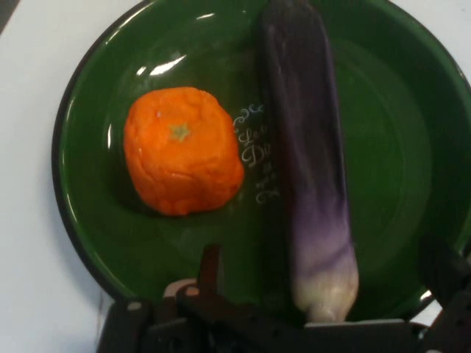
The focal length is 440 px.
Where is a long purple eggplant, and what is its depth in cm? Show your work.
Pixel: (309, 184)
Edges: (279, 164), (343, 156)
Apparent size = sqrt((343 - 279)**2 + (164 - 156)**2) = 64 px
True size ~ 3.2 cm
Depth = focal length * true size / apparent size = 440 * 3.2 / 64 = 22.0 cm
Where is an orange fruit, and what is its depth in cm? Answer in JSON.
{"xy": [183, 150], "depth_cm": 20.4}
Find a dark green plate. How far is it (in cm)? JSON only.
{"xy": [389, 147], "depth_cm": 25.3}
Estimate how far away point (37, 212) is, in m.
0.245
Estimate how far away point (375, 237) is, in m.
0.232
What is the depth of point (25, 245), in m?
0.238
